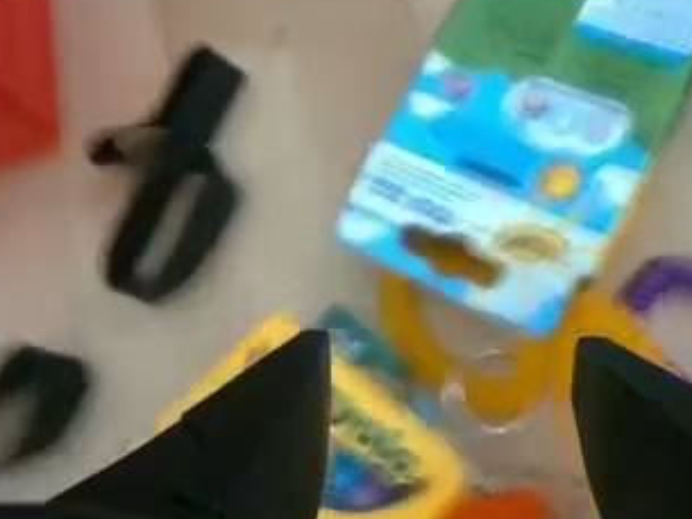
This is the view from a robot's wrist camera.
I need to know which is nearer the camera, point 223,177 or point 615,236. Point 615,236.
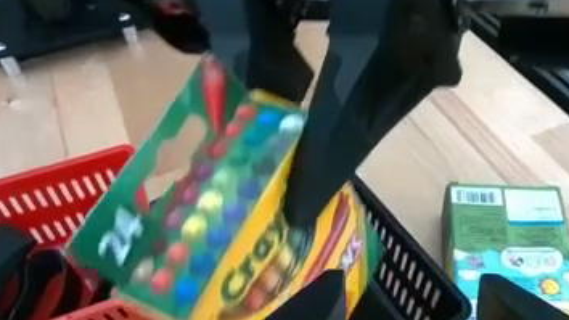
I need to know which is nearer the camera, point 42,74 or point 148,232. Point 148,232.
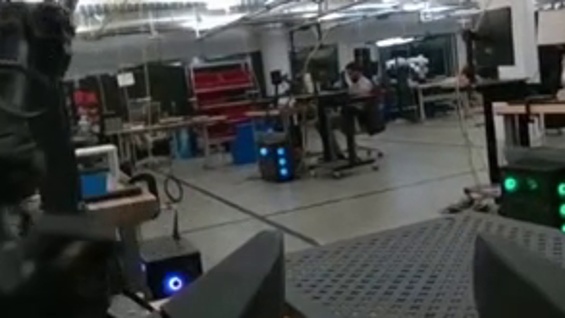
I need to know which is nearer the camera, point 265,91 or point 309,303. Point 309,303.
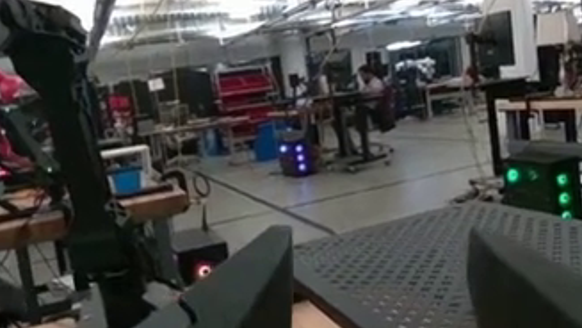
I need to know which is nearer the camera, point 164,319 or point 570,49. Point 164,319.
